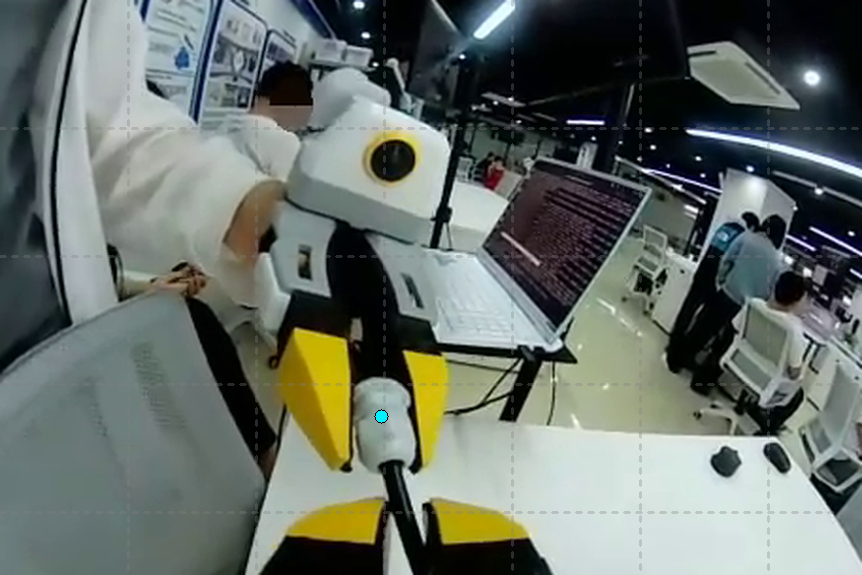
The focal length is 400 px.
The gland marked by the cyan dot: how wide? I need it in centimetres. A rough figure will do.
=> 2 cm
